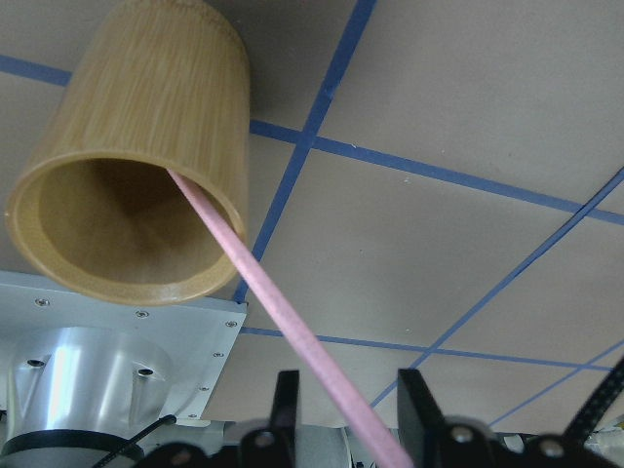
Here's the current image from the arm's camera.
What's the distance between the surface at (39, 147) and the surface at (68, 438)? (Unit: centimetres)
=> 31.5 centimetres
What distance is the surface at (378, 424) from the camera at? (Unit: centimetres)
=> 11.9 centimetres
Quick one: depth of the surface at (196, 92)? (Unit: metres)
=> 0.170 metres
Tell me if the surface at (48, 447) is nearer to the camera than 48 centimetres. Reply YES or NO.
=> YES
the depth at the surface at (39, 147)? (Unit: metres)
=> 0.145 metres
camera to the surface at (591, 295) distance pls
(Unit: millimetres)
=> 460 millimetres
